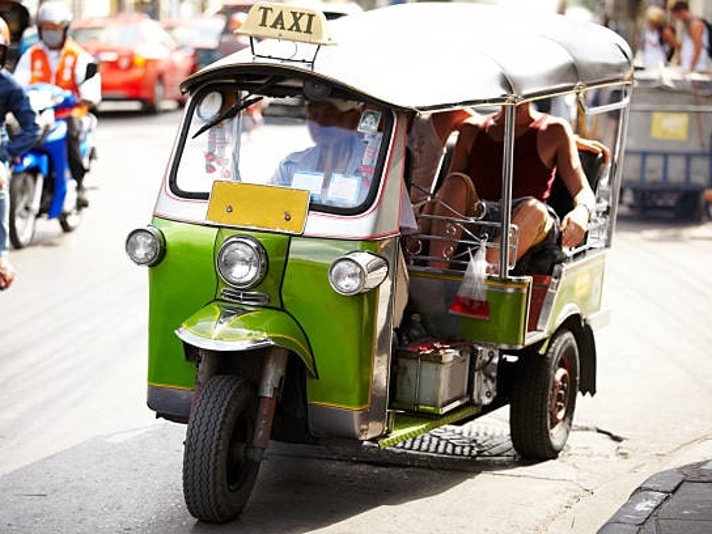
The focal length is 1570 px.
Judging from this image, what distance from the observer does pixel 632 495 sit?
6.62m

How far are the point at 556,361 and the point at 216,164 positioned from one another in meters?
1.93

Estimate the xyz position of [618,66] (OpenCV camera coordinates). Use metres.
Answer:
(1.37, -1.05, 8.22)

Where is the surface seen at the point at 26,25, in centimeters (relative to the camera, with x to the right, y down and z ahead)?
(-311, -228, 1476)

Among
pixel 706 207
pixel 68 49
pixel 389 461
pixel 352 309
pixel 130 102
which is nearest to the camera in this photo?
pixel 352 309

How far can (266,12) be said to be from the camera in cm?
632

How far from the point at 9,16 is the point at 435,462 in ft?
28.4

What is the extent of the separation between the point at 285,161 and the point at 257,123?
1.35 feet

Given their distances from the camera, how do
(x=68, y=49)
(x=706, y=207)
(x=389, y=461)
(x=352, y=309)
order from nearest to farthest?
(x=352, y=309) < (x=389, y=461) < (x=68, y=49) < (x=706, y=207)

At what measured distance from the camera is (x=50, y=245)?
1359 centimetres

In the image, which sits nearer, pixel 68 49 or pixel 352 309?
pixel 352 309

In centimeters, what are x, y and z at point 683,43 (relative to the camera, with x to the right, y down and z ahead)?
(414, -282, 1983)

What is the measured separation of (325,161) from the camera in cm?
649

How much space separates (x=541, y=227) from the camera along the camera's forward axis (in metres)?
7.28

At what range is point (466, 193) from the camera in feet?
23.6

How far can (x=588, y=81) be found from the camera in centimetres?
771

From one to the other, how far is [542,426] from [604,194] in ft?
6.15

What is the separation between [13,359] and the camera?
362 inches

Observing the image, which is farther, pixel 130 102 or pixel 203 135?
pixel 130 102

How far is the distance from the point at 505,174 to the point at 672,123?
9.97 m

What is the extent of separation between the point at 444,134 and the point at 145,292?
4.11 m

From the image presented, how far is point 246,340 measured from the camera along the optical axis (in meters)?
6.00

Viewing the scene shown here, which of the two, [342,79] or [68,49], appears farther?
[68,49]
